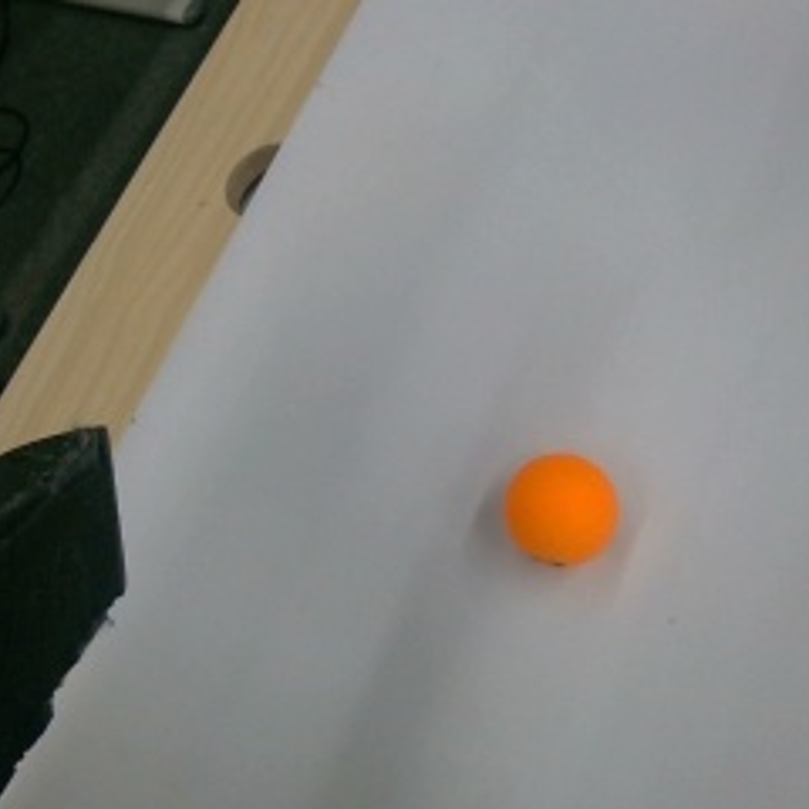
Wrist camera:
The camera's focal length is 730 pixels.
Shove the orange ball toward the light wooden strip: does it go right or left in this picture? Left.
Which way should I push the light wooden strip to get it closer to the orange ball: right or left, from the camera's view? Right.
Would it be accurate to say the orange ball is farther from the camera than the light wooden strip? No.
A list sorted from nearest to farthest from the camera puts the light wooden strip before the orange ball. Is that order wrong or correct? Wrong.
